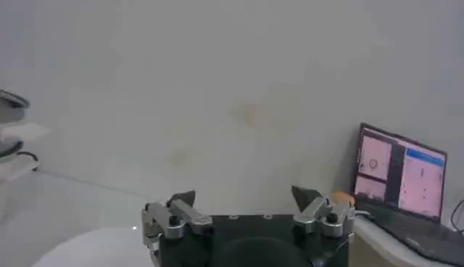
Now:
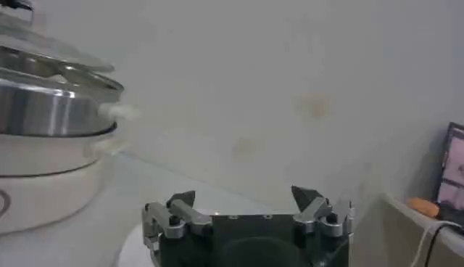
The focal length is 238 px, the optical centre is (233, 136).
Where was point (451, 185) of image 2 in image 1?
[365, 178]
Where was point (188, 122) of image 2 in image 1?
[119, 135]
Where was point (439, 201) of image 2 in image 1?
[356, 193]
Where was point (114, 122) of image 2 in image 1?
[18, 143]
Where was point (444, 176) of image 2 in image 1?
[359, 170]
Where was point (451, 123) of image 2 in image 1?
[362, 124]
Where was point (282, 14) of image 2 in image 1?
[207, 26]
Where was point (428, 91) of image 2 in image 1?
[342, 96]
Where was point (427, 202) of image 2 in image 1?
[346, 195]
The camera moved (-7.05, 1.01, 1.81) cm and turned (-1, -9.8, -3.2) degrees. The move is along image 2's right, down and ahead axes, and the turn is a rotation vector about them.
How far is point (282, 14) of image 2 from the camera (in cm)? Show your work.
Same point in image 1: (207, 26)
Lens distortion: small
Without the rotation = (207, 26) rotated by (1, 9.8, 3.2) degrees = (254, 21)
Parallax in x = 254 − 282 = -28 px
Pixels from centre = 254 − 233 = 21 px
Depth = (focal length × move right − pixels from centre × move ahead) / parallax = (238 × (-7.05) − 21 × 1.81) / (-28) = (-1677.9 − 38.01) / (-28) = -1715.91 / (-28) = 61.3 cm
